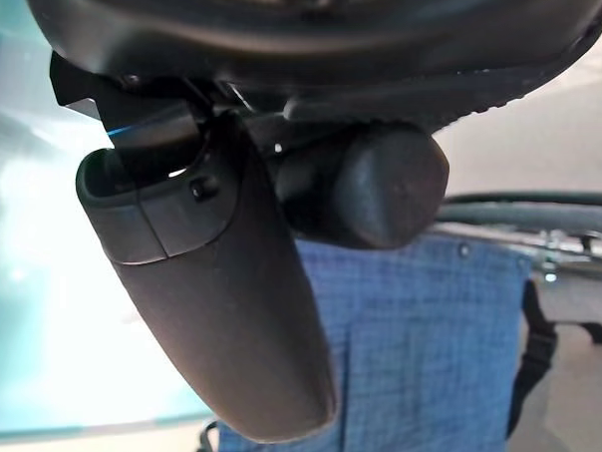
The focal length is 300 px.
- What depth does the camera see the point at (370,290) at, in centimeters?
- 25.9 centimeters.
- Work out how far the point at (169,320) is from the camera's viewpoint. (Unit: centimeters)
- 6.5 centimeters.
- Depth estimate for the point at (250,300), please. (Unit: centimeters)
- 6.3 centimeters.
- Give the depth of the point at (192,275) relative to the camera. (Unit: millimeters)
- 60 millimeters.
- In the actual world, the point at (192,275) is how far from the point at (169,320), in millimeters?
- 14 millimeters.
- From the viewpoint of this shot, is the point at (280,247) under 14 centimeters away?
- Yes.
